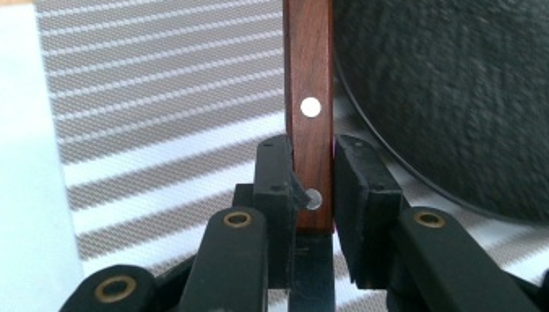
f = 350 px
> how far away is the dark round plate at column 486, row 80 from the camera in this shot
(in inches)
8.1in
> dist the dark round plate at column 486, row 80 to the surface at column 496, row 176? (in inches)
2.4in
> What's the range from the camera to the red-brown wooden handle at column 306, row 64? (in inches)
3.8in
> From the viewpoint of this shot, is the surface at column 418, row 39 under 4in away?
Nope
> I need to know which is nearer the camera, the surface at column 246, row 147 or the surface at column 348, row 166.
The surface at column 348, row 166
